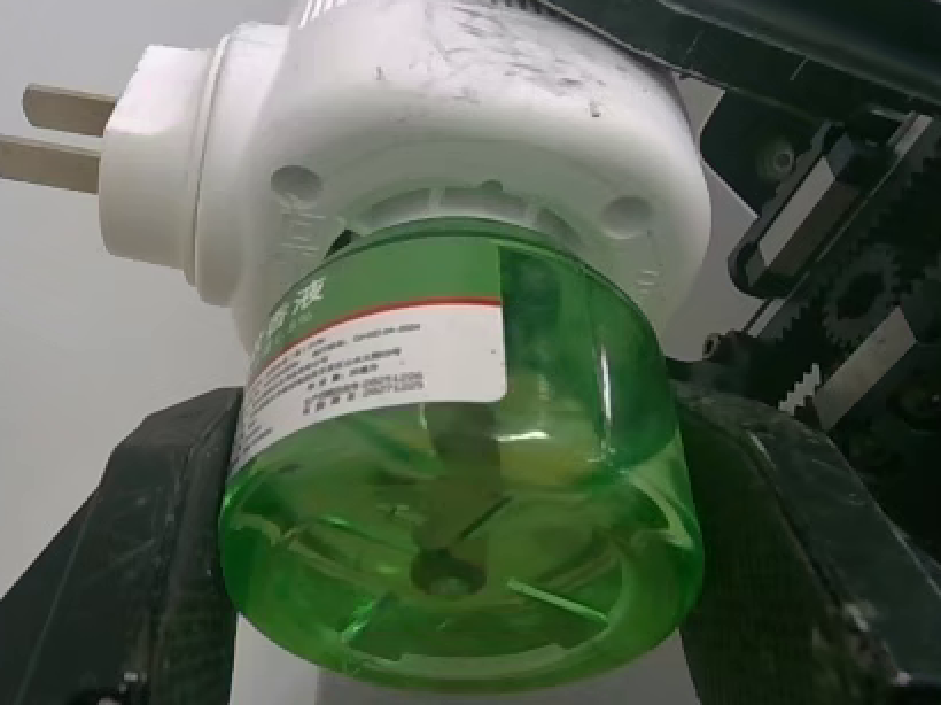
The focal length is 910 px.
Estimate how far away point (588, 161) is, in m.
0.086
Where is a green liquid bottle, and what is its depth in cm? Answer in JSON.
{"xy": [460, 499], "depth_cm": 7.2}
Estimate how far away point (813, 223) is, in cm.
12.0
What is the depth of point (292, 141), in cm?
8.6
